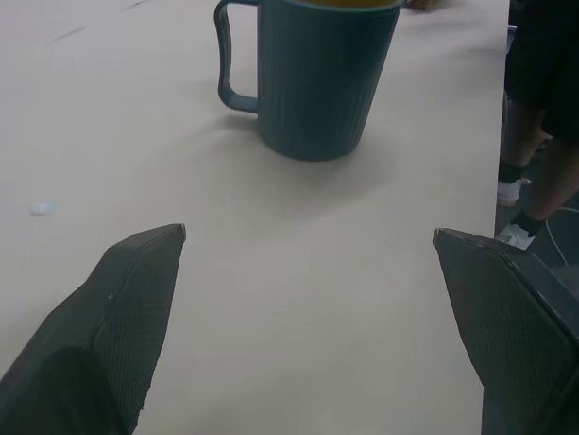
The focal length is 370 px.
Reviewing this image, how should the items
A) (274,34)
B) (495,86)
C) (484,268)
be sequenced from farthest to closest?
(495,86) > (274,34) > (484,268)

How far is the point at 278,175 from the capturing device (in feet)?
0.763

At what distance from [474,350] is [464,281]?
16 mm

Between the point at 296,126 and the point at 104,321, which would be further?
the point at 296,126

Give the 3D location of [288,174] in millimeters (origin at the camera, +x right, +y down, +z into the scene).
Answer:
(-1, -27, 234)

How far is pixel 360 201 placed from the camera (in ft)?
0.726

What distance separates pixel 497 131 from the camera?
0.942 feet

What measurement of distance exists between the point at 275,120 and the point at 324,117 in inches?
1.20

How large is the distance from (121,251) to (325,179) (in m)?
0.171

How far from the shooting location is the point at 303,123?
0.728 ft

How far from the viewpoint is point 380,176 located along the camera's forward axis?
0.783 ft

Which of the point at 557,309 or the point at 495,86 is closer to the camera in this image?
the point at 557,309

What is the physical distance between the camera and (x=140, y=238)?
3.20 inches

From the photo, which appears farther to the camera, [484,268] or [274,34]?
[274,34]

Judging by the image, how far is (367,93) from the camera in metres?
0.218

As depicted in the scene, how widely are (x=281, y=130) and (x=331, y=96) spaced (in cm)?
3.8

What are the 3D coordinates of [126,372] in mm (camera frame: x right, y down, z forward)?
(-29, 27, 65)

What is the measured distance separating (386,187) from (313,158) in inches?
1.96

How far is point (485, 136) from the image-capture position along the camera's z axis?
28.1cm

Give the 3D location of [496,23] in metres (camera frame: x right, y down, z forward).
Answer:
(0.247, -0.232, 0.442)

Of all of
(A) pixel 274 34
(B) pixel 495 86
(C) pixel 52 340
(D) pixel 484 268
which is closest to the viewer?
(C) pixel 52 340

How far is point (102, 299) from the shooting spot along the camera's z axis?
6.1 cm
